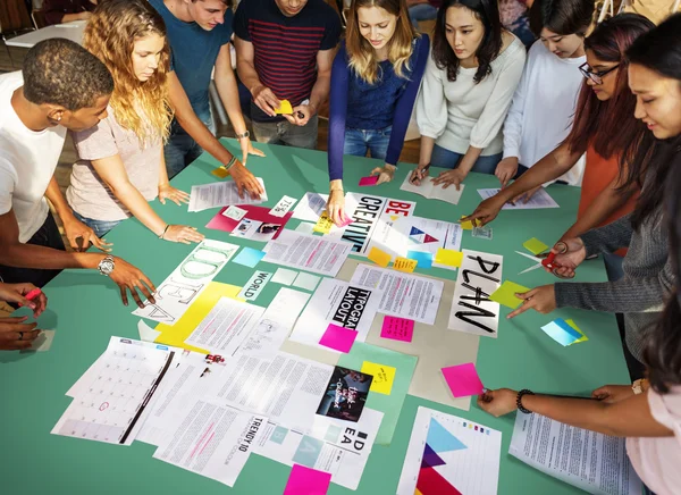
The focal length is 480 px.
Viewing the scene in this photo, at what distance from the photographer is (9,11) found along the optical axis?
18.6 ft

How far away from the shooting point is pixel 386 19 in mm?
1707

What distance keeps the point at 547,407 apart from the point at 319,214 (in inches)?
39.6

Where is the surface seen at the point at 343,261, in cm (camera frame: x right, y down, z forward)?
(1, 5, 153)

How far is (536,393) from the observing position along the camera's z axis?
3.68 feet

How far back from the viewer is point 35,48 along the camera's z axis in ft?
4.01

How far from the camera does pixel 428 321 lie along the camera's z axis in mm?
1318

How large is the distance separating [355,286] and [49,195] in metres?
1.10

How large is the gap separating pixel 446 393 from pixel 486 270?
1.67 feet

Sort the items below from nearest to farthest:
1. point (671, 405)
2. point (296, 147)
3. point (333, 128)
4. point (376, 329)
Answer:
point (671, 405), point (376, 329), point (333, 128), point (296, 147)

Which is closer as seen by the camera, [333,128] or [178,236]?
[178,236]

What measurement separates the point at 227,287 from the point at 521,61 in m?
1.40

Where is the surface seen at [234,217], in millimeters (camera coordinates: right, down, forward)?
(-377, -107, 1708)

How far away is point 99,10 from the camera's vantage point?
1.47 meters

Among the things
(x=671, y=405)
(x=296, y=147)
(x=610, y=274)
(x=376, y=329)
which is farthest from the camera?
(x=296, y=147)

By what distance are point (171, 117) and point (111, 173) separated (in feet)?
1.24

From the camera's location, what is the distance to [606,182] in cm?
164

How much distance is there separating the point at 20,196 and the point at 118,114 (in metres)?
0.38

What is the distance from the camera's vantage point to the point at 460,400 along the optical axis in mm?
1116

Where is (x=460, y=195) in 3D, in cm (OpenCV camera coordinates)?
(47, -20, 187)

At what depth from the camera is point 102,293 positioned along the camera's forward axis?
53.8 inches

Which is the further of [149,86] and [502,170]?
[502,170]

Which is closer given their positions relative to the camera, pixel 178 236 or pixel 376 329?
pixel 376 329
